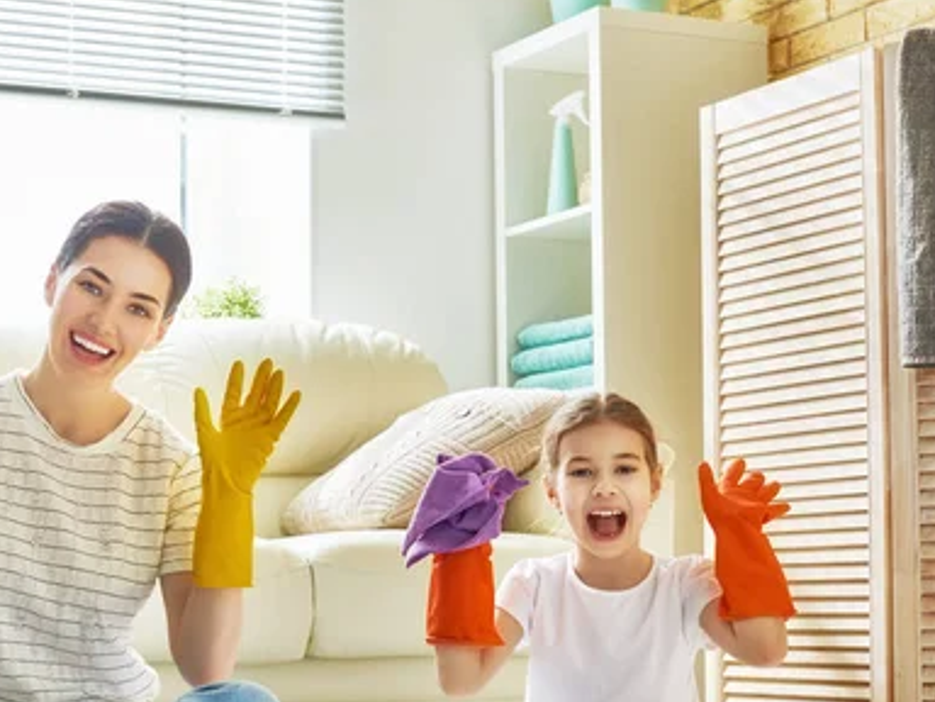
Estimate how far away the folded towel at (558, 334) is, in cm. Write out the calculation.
Edge pixels: (515, 339), (593, 325)
Physical size: about 17.3 cm
Size in the image = sqrt((593 - 515)^2 + (339 - 325)^2) = 79 px
Focal length: about 1870 px
Depth = focal length * physical size / size in the image = 1870 * 17.3 / 79 = 409.5 cm
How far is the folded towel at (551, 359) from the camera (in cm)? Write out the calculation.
Edge pixels: (510, 367), (594, 349)
Physical size: about 18.5 cm
Size in the image = sqrt((594 - 510)^2 + (367 - 349)^2) = 86 px
Depth = focal length * physical size / size in the image = 1870 * 18.5 / 86 = 402.3 cm
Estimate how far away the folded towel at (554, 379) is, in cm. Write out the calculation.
Edge pixels: (516, 387), (594, 373)
Physical size: about 17.1 cm
Size in the image = sqrt((594 - 516)^2 + (387 - 373)^2) = 79 px
Depth = focal length * physical size / size in the image = 1870 * 17.1 / 79 = 404.8 cm
